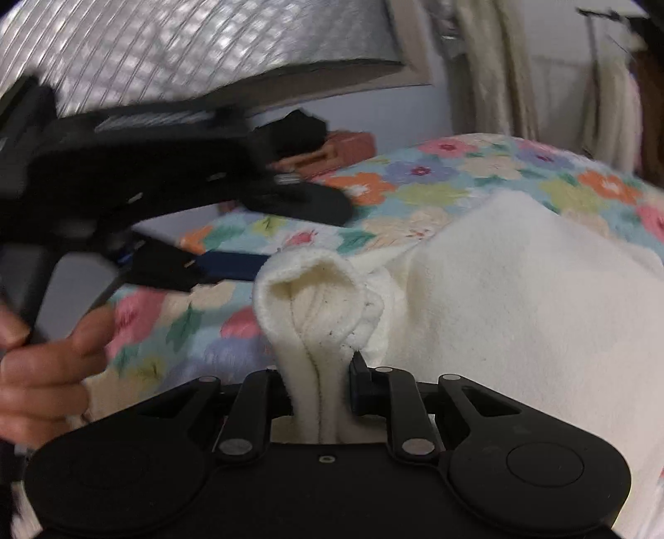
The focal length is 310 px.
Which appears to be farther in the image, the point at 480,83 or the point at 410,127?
the point at 410,127

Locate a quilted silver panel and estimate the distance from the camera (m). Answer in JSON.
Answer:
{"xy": [186, 45], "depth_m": 0.612}

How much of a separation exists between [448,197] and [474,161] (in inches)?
8.95

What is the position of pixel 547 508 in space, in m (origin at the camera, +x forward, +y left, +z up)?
(0.032, -0.038, -0.037)

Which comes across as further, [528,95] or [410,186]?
[528,95]

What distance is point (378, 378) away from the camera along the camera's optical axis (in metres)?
0.096

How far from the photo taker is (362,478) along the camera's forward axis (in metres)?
0.050

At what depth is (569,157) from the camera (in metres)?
0.567

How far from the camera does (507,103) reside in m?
0.923

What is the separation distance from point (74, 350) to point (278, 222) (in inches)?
18.14

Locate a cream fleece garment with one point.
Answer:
(518,299)

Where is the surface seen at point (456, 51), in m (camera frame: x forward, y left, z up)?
(0.936, -0.553, 1.007)

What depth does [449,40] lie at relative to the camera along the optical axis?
0.910 m

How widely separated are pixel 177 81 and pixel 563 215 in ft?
3.194

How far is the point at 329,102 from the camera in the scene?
0.952 metres

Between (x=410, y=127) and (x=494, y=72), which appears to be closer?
(x=494, y=72)

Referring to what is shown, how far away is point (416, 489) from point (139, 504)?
0.049m

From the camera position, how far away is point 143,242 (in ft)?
0.471

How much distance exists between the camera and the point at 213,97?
2.468ft
